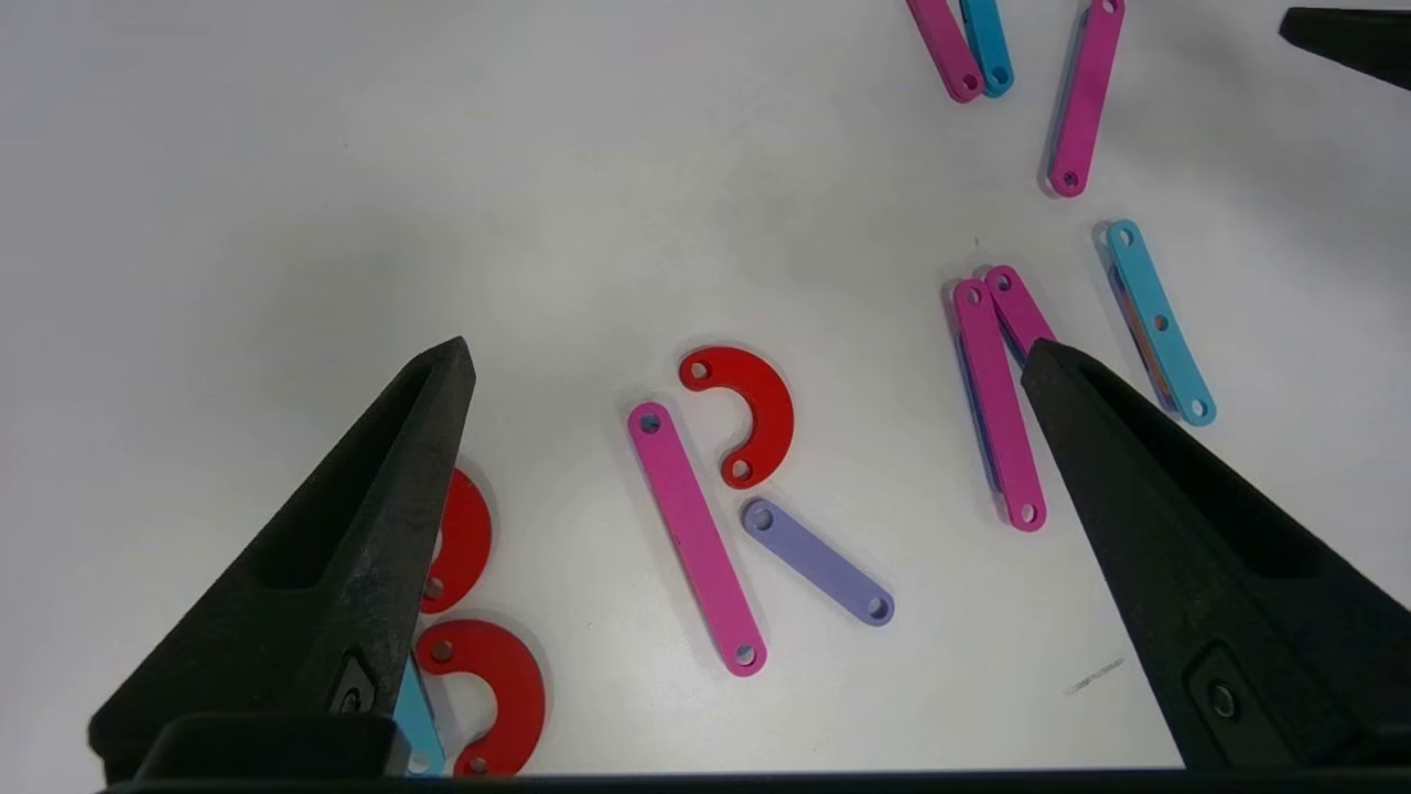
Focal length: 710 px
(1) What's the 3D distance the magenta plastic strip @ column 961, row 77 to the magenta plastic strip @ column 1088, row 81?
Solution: Roughly 7.8 centimetres.
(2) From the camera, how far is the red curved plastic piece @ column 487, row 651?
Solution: Roughly 30.2 centimetres.
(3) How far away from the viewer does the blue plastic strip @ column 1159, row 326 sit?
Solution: Roughly 39.0 centimetres.
